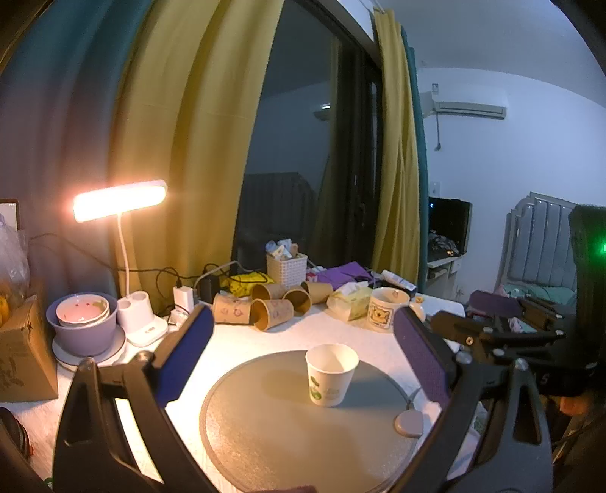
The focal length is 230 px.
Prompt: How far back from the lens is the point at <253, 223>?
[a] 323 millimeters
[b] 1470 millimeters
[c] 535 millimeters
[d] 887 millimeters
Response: [d]

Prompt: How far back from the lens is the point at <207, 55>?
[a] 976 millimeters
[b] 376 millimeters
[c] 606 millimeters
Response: [b]

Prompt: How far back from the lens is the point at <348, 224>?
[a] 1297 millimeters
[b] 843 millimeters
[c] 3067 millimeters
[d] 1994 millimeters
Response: [a]

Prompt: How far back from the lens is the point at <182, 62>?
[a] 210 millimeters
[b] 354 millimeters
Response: [b]

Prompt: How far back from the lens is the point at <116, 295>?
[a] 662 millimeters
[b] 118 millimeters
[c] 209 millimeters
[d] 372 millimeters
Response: [d]

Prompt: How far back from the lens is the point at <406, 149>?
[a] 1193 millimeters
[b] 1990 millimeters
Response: [a]

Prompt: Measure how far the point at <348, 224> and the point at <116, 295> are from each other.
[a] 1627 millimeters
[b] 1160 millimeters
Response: [b]

